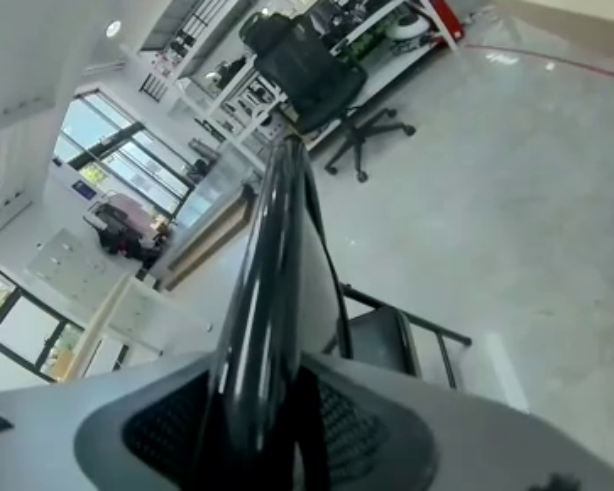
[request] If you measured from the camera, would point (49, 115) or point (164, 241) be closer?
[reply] Point (49, 115) is closer to the camera.
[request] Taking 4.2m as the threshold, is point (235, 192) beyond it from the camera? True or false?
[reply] false
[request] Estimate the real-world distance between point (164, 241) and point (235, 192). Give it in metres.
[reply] Just about 2.47m.
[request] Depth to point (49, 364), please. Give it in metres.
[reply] Close to 2.23m.
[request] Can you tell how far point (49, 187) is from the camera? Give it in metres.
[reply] About 2.95m from the camera.
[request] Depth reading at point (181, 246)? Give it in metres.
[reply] That's 3.20m.
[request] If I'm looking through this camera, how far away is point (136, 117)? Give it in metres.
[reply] It's about 5.63m away.
